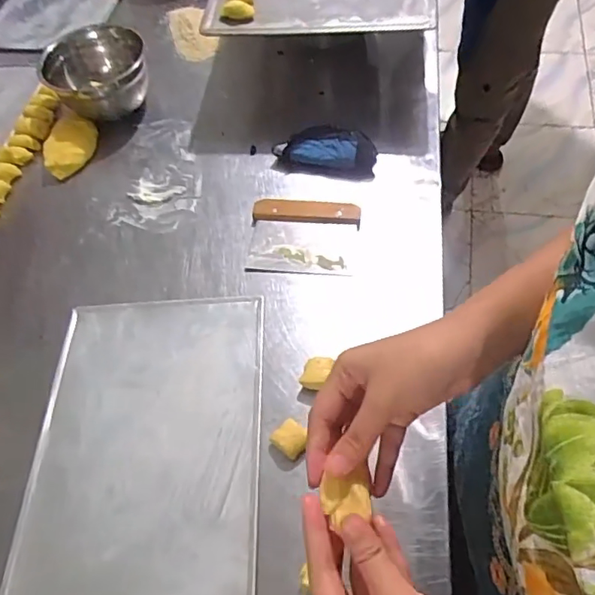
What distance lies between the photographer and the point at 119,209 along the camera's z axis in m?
0.761

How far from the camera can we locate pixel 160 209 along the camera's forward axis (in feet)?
2.472

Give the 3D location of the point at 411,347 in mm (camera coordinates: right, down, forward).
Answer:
(72, 32, 327)

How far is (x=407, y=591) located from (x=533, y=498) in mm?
99

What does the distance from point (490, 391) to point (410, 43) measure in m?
0.680

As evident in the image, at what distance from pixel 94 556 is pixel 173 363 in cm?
21.7

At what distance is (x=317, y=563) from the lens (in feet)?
0.997

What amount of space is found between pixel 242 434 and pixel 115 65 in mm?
653

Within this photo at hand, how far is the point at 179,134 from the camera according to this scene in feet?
2.691

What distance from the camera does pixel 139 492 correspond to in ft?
1.783

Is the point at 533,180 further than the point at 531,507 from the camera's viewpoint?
Yes

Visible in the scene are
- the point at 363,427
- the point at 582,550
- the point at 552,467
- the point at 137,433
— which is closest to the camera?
the point at 582,550

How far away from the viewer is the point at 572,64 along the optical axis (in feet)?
6.045

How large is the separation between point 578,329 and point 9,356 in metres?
0.667

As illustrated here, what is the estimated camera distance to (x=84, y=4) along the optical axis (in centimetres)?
105.6

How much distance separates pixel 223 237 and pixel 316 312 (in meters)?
0.182

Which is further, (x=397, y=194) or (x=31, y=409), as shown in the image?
(x=397, y=194)

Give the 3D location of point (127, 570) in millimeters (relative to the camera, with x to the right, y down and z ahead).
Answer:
(-166, 267, 504)

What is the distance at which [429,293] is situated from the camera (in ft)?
2.143

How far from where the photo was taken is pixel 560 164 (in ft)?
5.363

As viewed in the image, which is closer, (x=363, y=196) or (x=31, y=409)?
(x=31, y=409)

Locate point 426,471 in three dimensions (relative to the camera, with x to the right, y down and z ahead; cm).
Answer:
(13.2, 17.8, 52.8)

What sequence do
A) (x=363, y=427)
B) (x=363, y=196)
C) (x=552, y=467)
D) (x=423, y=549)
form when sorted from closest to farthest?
(x=552, y=467) < (x=363, y=427) < (x=423, y=549) < (x=363, y=196)
